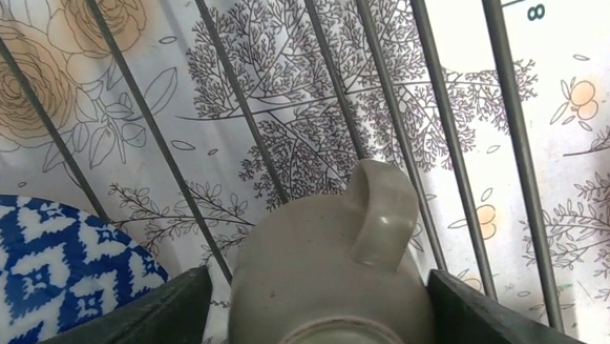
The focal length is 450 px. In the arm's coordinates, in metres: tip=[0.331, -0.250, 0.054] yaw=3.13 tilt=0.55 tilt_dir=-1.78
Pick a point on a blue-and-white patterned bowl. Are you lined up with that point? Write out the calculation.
Blue-and-white patterned bowl: at (3, 268)
Spot straight below the gripper: (315, 278)
Error right in the picture ≈ -0.088 m
Error up in the picture ≈ 0.013 m
Picture right, in the arm's axes = (cos(yaw), sin(yaw)) = (cos(3.13), sin(3.13)) = (-1.000, 0.012)
Picture up, in the arm's axes = (-sin(yaw), cos(yaw)) = (-0.012, -1.000)
Move = error right · picture right + error up · picture up = -0.088 · (-1.000, 0.012) + 0.013 · (-0.012, -1.000) = (0.088, -0.014) m
New position = tip + move = (0.331, -0.250) + (0.088, -0.014) = (0.419, -0.264) m
Length of the move = √(0.088² + (-0.014)²) = 0.089 m
Lined up (within 0.02 m)? 0.089 ≥ 0.02, so no
